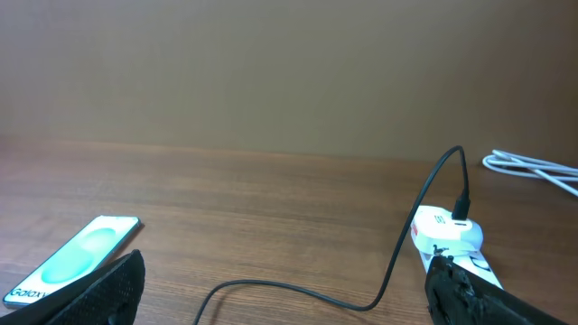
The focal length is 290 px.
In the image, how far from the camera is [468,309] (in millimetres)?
75

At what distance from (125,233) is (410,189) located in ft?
1.477

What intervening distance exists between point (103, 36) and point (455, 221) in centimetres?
70.3

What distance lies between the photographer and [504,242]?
0.388m

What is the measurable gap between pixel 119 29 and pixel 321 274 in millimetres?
598

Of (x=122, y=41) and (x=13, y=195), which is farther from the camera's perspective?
(x=122, y=41)

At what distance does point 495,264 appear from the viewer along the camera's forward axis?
352 millimetres

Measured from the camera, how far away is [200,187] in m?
0.512

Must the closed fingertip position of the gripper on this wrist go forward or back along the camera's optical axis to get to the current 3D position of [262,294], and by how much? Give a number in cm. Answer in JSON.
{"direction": "forward", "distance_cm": 21.5}

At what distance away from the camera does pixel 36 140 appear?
0.711m

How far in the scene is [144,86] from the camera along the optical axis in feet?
2.062

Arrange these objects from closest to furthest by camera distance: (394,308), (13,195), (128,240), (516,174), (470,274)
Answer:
(470,274), (394,308), (128,240), (13,195), (516,174)

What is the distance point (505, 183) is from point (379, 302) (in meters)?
0.398

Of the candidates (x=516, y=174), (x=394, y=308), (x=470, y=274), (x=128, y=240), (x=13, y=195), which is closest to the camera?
(x=470, y=274)

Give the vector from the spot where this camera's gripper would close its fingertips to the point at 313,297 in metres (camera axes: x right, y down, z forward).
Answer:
(0.029, 0.108, 0.212)

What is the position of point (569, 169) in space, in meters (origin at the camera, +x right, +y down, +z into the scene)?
(0.541, 0.014, 0.555)

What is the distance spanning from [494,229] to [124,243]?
0.508 metres

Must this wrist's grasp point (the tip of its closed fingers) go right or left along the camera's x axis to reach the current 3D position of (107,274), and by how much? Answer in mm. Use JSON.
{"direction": "left", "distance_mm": 46}

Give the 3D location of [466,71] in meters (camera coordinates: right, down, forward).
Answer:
(0.333, -0.166, 0.536)

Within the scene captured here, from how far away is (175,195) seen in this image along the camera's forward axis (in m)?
0.487

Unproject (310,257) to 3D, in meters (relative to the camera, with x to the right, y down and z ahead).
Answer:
(0.030, 0.118, 0.360)

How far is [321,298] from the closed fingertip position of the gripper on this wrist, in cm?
24.0

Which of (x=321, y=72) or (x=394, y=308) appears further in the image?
(x=321, y=72)

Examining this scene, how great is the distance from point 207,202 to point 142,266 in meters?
0.382

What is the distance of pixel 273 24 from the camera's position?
54.3cm

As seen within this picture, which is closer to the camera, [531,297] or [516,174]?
[531,297]

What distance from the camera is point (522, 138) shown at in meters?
0.577
